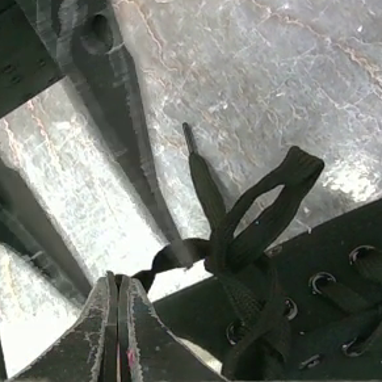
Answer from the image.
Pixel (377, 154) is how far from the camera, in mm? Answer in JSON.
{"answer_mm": 235}
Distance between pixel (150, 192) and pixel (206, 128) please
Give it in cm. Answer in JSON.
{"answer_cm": 13.8}
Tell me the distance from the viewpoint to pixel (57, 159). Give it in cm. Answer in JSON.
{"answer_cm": 31.4}
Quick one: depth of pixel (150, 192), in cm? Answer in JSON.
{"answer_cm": 14.2}
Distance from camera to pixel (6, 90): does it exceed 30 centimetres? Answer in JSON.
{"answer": false}
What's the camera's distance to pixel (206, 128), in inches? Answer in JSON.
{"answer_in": 10.8}
